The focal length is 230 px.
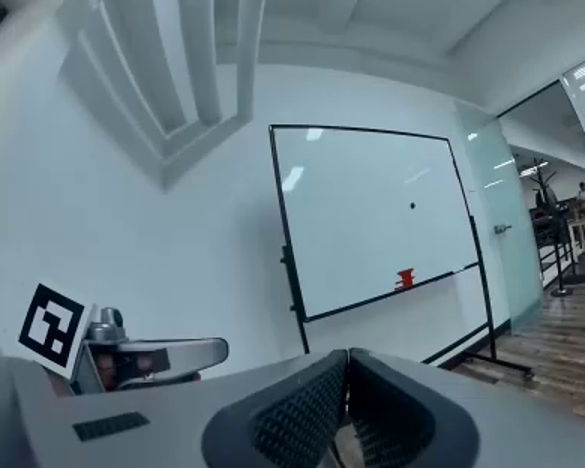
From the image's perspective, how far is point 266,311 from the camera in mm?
1226

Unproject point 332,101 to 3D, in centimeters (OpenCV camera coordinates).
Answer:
(25.3, -98.2, 152.9)

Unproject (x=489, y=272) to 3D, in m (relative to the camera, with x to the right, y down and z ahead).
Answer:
(1.693, 0.343, 1.490)

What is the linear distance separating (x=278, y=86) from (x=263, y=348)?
5.538 feet

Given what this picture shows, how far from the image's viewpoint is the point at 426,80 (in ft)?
6.651

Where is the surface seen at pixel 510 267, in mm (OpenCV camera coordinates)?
(1970, 317, 1465)

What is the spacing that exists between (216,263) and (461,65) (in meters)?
3.588

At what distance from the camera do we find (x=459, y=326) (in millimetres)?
1359

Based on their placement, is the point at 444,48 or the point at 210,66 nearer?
the point at 210,66

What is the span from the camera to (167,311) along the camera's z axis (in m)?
1.154

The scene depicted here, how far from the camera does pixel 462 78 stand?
6.874 ft

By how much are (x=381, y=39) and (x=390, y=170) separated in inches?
79.25

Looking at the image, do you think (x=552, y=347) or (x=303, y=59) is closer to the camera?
(x=552, y=347)

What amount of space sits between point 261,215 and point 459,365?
1841 millimetres

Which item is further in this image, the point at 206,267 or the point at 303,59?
the point at 303,59

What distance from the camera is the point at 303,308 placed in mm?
933

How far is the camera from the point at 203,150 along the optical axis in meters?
1.340

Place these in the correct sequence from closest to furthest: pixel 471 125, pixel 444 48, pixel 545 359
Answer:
pixel 545 359
pixel 471 125
pixel 444 48

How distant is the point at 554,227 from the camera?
1567mm

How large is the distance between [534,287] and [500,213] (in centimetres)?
94.9

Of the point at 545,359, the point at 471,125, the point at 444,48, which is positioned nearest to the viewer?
the point at 545,359

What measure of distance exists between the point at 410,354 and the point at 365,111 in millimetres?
1807

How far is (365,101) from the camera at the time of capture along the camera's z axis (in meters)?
1.577
